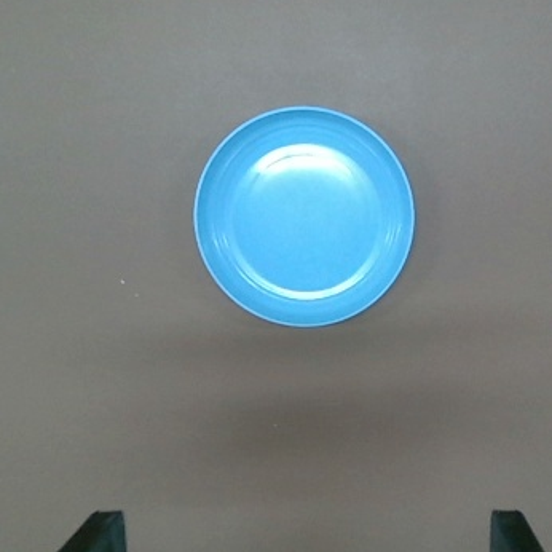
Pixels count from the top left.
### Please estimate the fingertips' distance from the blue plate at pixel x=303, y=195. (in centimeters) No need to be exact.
Around 43 centimetres.

